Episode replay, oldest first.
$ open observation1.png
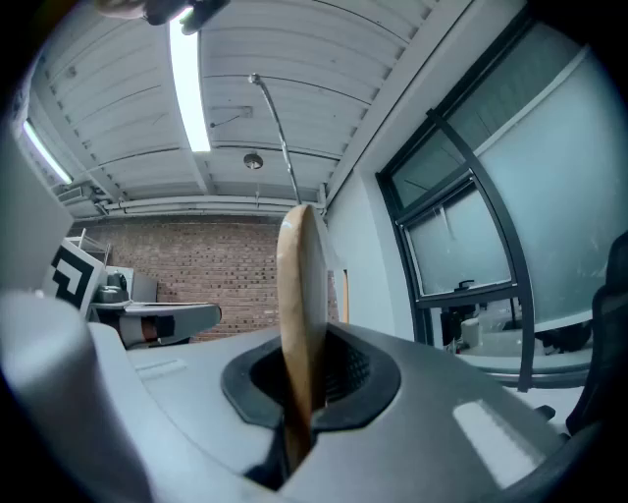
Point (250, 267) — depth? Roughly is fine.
Roughly 6 ft
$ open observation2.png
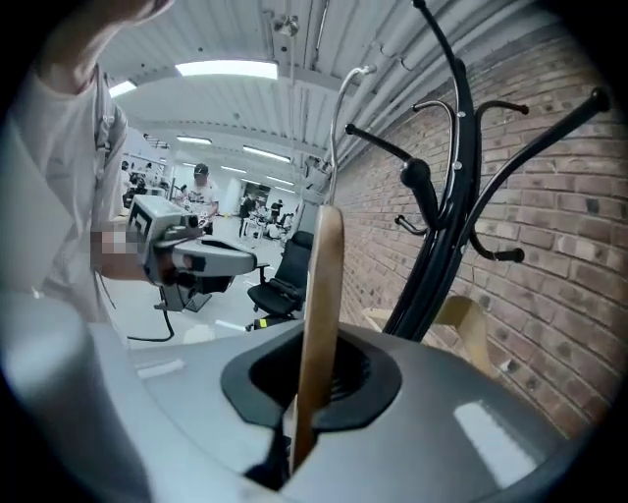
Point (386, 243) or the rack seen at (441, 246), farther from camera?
Point (386, 243)
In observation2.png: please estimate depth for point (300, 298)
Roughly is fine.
Roughly 5 ft
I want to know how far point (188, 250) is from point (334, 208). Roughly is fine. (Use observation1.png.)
Roughly 8 ft
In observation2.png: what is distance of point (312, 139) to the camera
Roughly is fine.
Roughly 8 ft
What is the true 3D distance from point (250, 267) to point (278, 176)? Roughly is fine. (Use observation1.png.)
Roughly 4 ft
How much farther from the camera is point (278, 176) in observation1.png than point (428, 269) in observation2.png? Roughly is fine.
6 ft
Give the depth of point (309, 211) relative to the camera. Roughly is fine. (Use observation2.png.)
Roughly 7 ft
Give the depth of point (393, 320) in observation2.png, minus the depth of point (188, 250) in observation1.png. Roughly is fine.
-5 ft
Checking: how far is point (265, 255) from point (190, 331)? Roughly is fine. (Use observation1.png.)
Roughly 7 ft
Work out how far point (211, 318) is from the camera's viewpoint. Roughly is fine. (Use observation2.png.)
Roughly 5 ft
